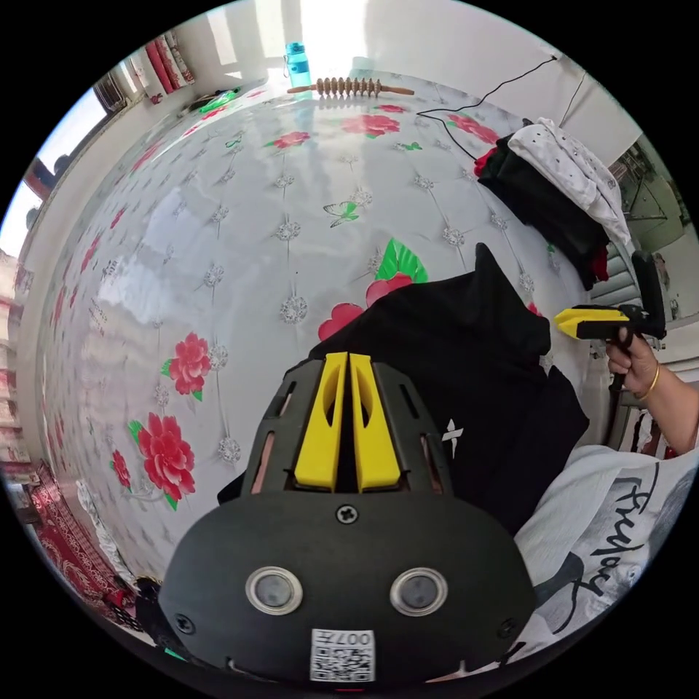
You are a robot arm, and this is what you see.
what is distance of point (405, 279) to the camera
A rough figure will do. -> Maybe 25cm.
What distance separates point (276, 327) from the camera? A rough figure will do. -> 24cm from the camera.
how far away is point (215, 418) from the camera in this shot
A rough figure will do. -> 23cm from the camera.
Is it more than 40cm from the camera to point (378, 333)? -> no
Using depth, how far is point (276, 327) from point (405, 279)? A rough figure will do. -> ~17cm
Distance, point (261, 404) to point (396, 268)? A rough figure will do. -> Approximately 24cm.
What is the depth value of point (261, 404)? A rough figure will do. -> Somewhere near 23cm.
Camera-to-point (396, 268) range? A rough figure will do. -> Roughly 25cm.
